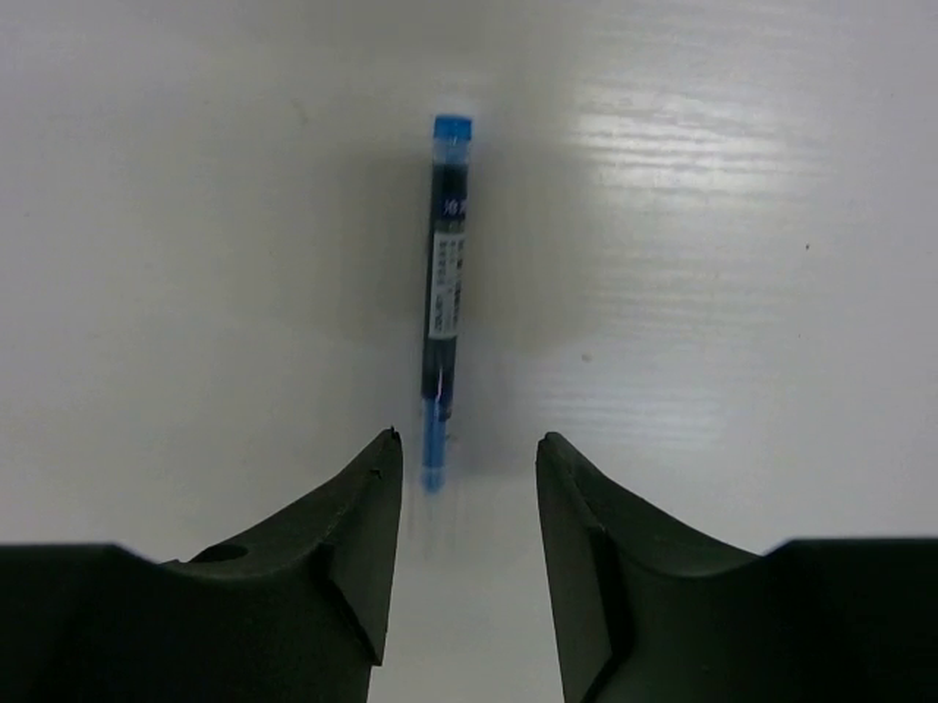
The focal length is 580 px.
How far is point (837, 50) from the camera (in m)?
0.137
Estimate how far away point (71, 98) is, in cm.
15.0
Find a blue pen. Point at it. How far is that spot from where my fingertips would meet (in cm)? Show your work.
Where the fingertips would meet: at (468, 442), depth ≈ 14.9 cm
Blue pen: at (450, 131), depth ≈ 14.5 cm
Ahead = object depth − fingertip depth = 14.5 − 14.9 = -0.4 cm
Right of the fingertips ≈ -0.4 cm
Down from the fingertips ≈ -7.9 cm
Straight-line distance = √(ahead² + right² + down²) = √((-0.4)² + (-0.4)² + (-7.9)²) = 7.9 cm
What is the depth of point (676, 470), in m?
0.190
